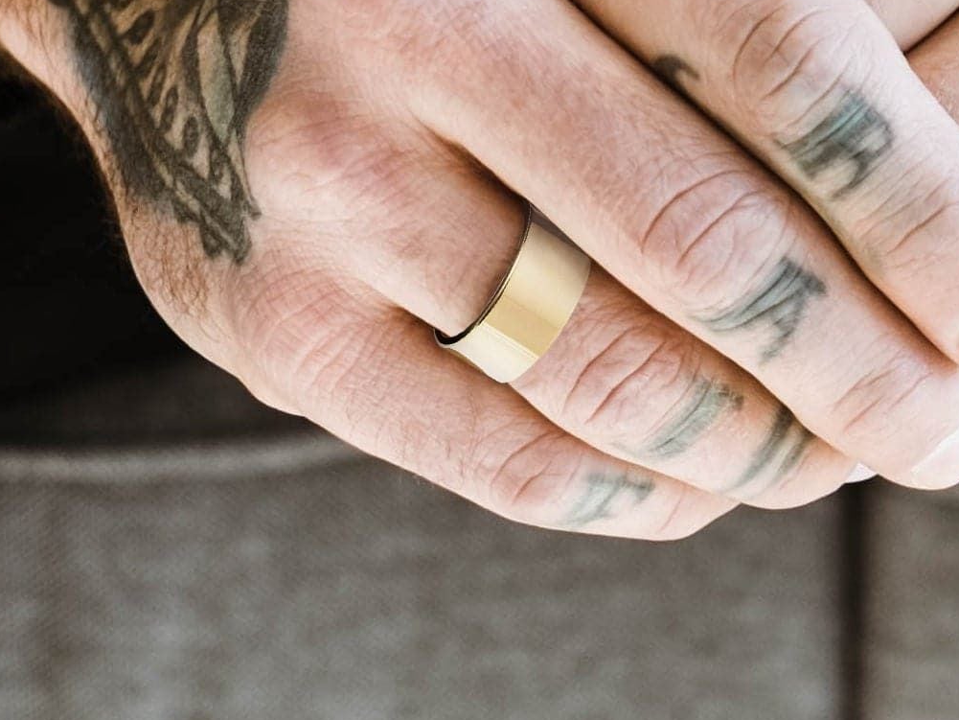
Can u tell how long the gold ring seen at (525, 304) is 0.8 inches
What is the distance between the camera and the gold ring seen at (525, 304)? 13.5 inches
